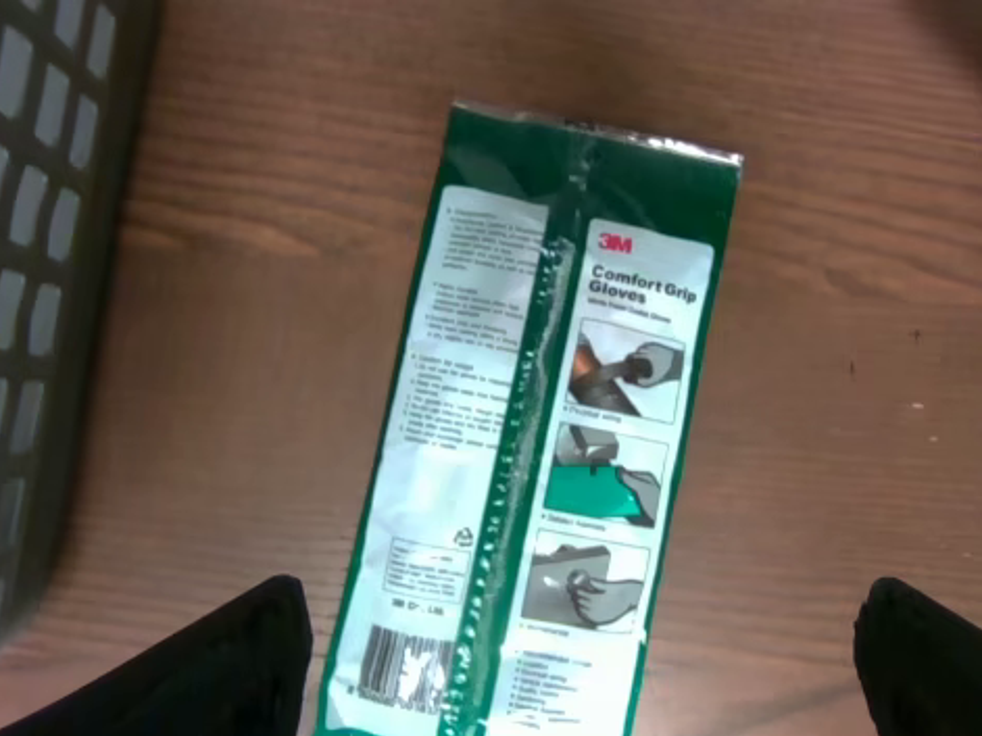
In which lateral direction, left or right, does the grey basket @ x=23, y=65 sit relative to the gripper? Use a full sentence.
To bring the tool in line with the grey basket @ x=23, y=65, nudge it left.

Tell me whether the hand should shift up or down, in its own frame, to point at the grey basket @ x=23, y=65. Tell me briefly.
It's up.

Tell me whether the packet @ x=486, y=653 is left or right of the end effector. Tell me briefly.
The packet @ x=486, y=653 is positioned to the gripper's left.

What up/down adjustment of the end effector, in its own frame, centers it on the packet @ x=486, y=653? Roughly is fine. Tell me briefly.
Go 7 inches down.

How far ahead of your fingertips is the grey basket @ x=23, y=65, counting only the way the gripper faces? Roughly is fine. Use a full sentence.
The grey basket @ x=23, y=65 lies ahead of the gripper tips, along the gripper axis, by 7 inches.

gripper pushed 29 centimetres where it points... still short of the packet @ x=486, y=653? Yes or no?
no

